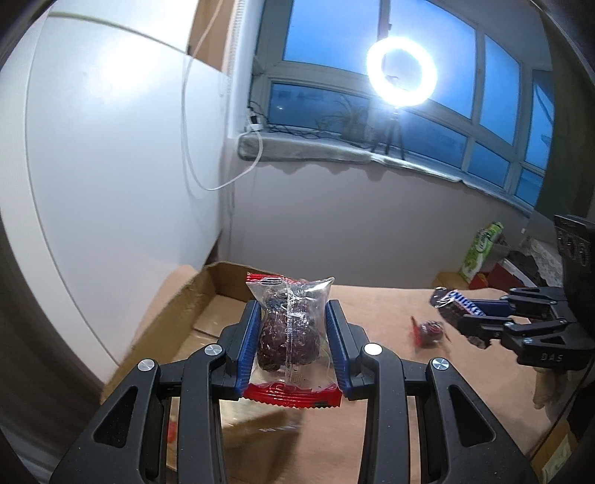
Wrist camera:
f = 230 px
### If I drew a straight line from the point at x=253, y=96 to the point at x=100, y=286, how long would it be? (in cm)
The distance is about 131.1 centimetres.

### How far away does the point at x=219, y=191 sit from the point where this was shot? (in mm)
Depth: 678 millimetres.

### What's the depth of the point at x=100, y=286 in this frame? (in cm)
That's 19.1 centimetres.

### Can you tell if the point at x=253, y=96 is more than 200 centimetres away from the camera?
Nope

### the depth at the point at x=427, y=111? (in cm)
I'd say 118.0 centimetres.

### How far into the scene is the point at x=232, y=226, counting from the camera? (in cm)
Somewhere near 79.1 centimetres.

